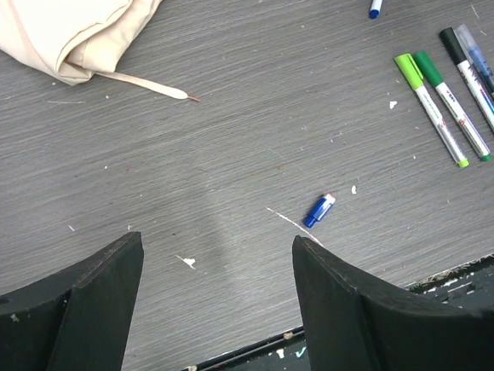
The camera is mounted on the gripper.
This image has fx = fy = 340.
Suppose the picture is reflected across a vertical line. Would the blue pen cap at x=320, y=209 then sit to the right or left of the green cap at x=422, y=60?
right
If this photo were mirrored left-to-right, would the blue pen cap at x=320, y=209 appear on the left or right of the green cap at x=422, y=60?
right
